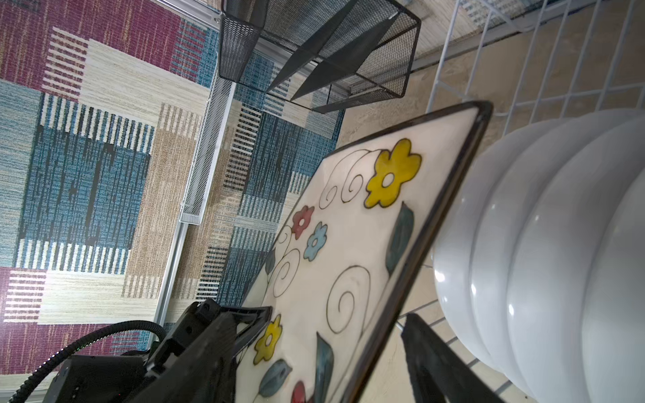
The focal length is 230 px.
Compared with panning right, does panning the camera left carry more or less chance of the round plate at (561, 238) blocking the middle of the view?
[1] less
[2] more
[1] less
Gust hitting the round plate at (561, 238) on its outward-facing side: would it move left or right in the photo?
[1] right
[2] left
[2] left
